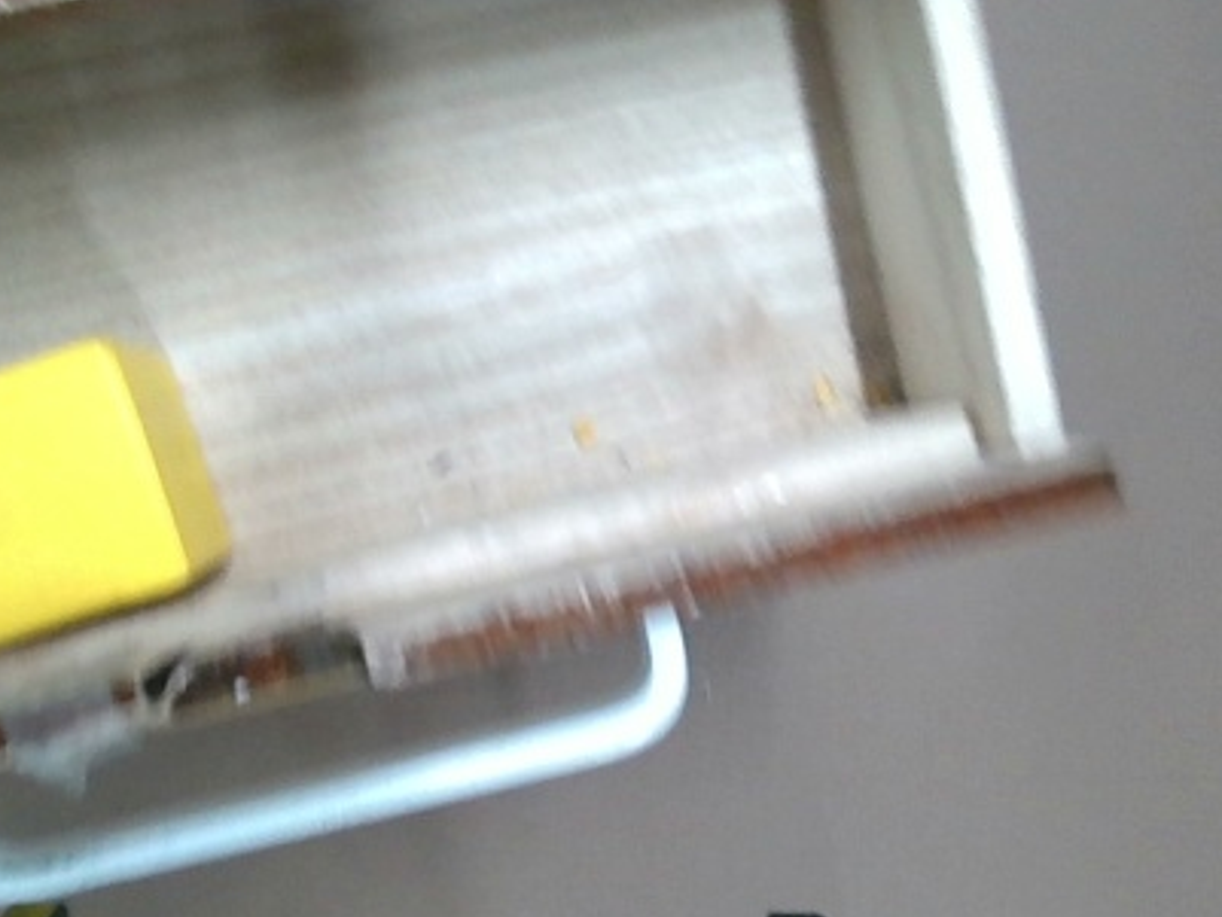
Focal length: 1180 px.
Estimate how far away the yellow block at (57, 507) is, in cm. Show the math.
Physical span: about 5.0 cm
Opposite edges: (8, 366), (94, 614)
Span in the image = sqrt((94 - 8)^2 + (614 - 366)^2) = 262 px
Depth = focal length * physical span / span in the image = 1180 * 5.0 / 262 = 22.5 cm
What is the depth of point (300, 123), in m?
0.276
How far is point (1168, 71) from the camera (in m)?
0.407
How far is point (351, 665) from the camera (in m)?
0.229
